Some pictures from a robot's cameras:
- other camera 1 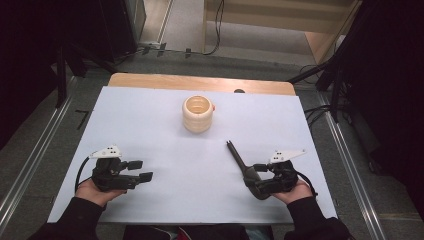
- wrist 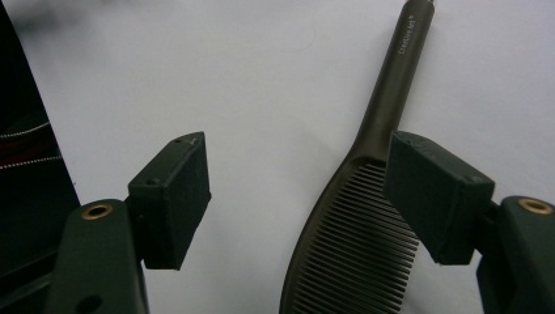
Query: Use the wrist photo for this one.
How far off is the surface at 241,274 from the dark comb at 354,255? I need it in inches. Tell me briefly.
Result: ~2.3 inches
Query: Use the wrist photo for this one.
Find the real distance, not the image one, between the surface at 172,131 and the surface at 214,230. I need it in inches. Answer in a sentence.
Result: I get 3.3 inches.
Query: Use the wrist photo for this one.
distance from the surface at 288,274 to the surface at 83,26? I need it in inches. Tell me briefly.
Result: About 13.4 inches, straight-line.
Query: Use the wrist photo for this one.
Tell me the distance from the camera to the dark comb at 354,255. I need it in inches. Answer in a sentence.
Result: The dark comb at 354,255 sits about 5.0 inches away.
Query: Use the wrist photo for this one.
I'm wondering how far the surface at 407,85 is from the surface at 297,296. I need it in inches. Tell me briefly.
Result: ~4.8 inches
